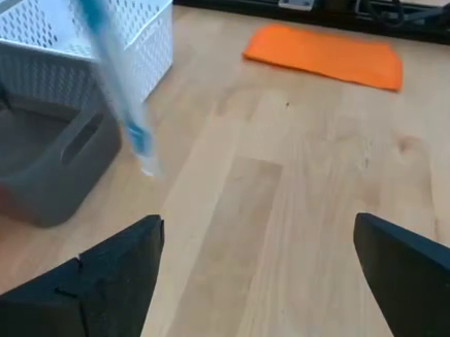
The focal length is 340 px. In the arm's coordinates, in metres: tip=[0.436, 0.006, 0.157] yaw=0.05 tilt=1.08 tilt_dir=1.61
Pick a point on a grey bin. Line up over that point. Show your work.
Grey bin: pixel (10, 129)
Spot straight below the gripper: below the image
Gap right in the image ≈ -0.244 m
Gap up in the image ≈ 0.216 m
Image right, in the arm's axes = (cos(yaw), sin(yaw)) = (cos(0.05), sin(0.05)) = (0.999, 0.050)
Image up, in the arm's axes = (-sin(yaw), cos(yaw)) = (-0.050, 0.999)
Move = gap right · image right + gap up · image up = -0.244 · (0.999, 0.050) + 0.216 · (-0.050, 0.999) = (-0.255, 0.204) m
Target = tip + move = (0.436, 0.006) + (-0.255, 0.204) = (0.181, 0.210) m
Length of the move = √((-0.255)² + 0.204²) = 0.327 m
Lined up to begin with (within 0.02 m)? 0.327 ≥ 0.02, so no
